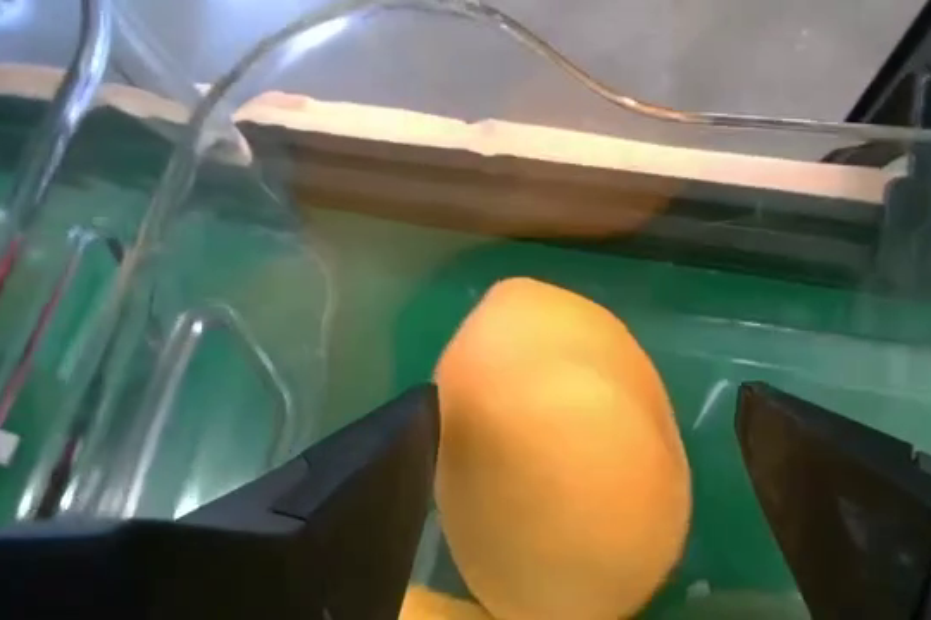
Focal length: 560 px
Operator: What left-right shift would put the TCP in line with the lemon near [561, 450]? Reply in plain English.
Robot: Maybe 7 millimeters to the left.
